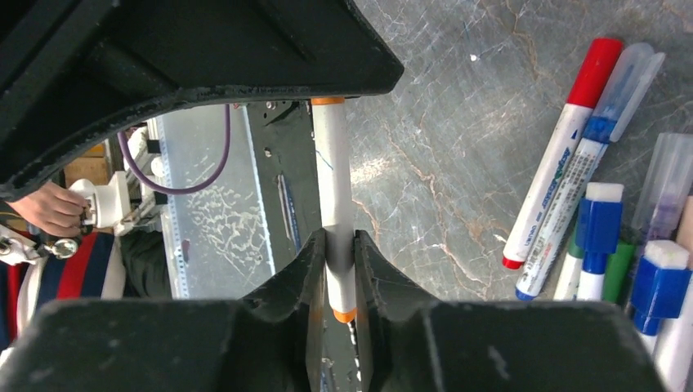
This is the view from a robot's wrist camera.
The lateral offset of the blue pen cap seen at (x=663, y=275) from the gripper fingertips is 12.9 centimeters right.
